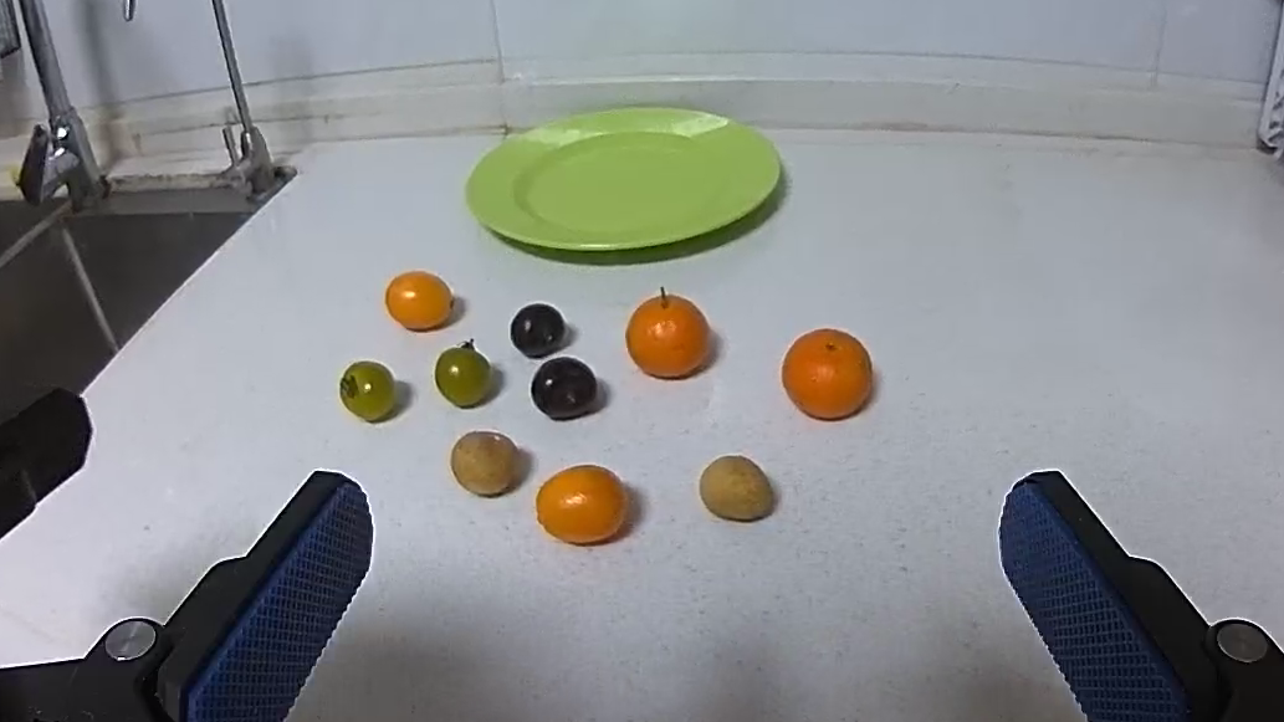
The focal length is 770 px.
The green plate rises 1.8 cm from the counter.
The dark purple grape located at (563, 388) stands 2.5 cm high.
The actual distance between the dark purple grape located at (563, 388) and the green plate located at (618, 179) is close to 24.5 cm.
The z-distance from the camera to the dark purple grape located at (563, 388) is 33.7 cm.
